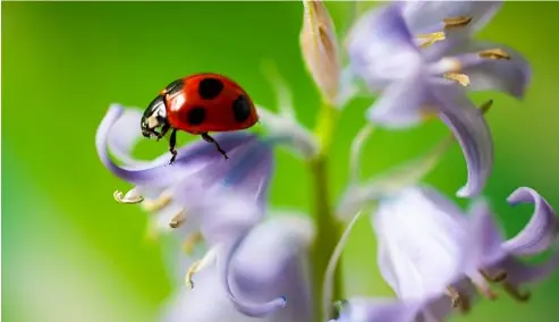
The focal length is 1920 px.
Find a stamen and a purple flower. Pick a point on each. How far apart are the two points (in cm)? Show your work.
Stamen: pixel (200, 265), depth ≈ 11.8 cm
Purple flower: pixel (197, 192), depth ≈ 11.9 cm
Offset in the image plane ≈ 0.5 cm
Depth offset = 11.9 − 11.8 = 0.1 cm
Total distance = √(offset in the image plane² + depth offset²) = √(0.5² + 0.1²) = 0.5 cm
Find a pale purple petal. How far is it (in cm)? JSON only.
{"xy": [161, 163], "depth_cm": 11.8}
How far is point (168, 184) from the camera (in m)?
0.12
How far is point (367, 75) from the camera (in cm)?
12.1
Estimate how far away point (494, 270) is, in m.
0.12
